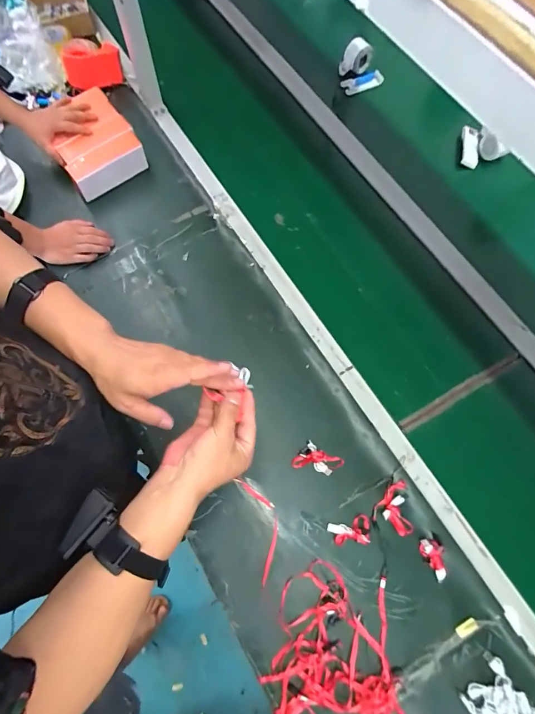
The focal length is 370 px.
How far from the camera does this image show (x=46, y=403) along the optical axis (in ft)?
1.067

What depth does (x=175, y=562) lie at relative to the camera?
3.936 feet

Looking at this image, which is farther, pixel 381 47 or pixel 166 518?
pixel 381 47

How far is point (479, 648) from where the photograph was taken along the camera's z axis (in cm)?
59.8

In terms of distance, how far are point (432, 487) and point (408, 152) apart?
883 millimetres

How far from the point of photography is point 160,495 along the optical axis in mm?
364

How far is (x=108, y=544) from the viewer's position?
0.335 metres

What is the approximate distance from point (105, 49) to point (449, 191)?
37.81 inches

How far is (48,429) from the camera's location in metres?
0.323

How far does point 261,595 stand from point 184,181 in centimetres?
90.4

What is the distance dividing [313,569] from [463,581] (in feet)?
0.826

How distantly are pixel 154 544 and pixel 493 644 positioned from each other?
2.011 feet

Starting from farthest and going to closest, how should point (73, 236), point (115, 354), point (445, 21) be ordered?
1. point (73, 236)
2. point (115, 354)
3. point (445, 21)

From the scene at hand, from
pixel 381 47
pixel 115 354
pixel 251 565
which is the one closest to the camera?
pixel 115 354

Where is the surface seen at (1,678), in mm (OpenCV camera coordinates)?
(-196, 238, 241)

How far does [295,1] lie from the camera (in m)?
1.154

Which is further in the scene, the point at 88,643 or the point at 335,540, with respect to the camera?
the point at 335,540

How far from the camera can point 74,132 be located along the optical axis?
0.846 meters

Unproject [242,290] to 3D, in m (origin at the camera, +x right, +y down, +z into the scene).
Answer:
(-0.058, -0.142, 0.806)

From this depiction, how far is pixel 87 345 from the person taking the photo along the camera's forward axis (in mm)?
394

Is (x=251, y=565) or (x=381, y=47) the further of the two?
(x=381, y=47)

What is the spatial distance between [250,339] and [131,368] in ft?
1.339

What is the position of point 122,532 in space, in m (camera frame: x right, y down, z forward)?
(-0.144, 0.174, 0.340)
